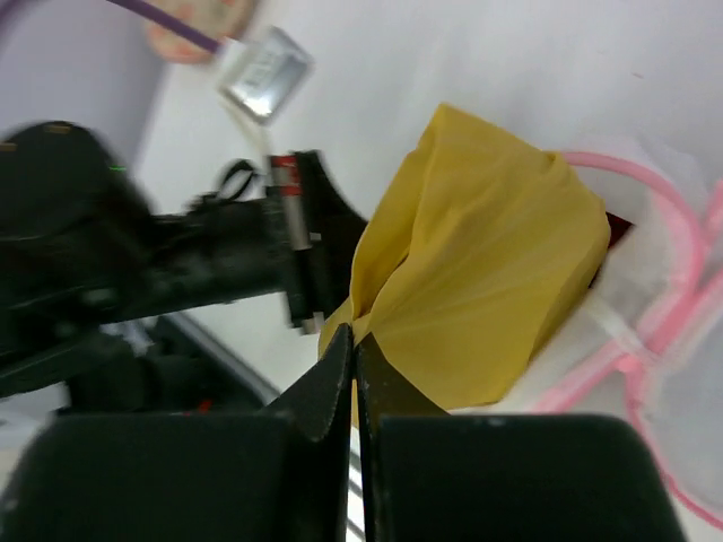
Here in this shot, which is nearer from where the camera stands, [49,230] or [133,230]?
[49,230]

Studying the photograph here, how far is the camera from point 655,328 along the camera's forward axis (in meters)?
0.226

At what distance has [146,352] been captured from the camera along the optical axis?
0.534m

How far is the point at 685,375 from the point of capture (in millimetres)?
258

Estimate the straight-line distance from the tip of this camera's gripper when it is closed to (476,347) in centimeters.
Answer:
6.1

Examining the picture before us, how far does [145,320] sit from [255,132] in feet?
1.360

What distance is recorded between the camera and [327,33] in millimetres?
434

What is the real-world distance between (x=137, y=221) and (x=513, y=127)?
0.866ft

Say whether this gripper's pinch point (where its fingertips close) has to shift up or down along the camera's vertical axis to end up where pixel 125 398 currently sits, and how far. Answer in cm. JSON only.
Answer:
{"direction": "down", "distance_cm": 8.7}

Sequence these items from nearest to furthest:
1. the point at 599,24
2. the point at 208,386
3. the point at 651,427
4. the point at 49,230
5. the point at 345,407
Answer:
the point at 345,407, the point at 49,230, the point at 651,427, the point at 599,24, the point at 208,386

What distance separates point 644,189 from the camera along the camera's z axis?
10.69 inches

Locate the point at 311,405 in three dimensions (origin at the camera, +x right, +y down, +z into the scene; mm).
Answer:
(-9, 25, 82)

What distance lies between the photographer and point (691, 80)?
10.58 inches

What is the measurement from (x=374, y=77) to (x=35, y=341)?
329mm

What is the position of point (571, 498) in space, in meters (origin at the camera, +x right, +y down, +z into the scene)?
(0.015, 0.016, 0.030)

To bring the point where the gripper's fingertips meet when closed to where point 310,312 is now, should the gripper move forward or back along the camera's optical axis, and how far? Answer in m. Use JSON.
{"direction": "forward", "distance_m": 0.091}

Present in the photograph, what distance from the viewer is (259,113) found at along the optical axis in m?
0.218

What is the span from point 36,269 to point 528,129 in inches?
12.25

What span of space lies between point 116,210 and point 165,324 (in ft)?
1.215

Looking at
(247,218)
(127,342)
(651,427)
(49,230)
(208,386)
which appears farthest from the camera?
(208,386)

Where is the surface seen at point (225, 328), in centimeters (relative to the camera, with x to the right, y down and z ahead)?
(-14.6, 6.1, 48.2)

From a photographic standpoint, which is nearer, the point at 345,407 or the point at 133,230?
the point at 345,407

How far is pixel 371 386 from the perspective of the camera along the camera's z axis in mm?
92

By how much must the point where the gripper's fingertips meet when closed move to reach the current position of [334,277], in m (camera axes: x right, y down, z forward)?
(-0.012, -0.018, 0.098)

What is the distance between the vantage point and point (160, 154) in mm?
577

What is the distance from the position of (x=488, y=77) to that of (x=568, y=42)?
2.29 inches

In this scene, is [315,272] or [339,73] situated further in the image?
[339,73]
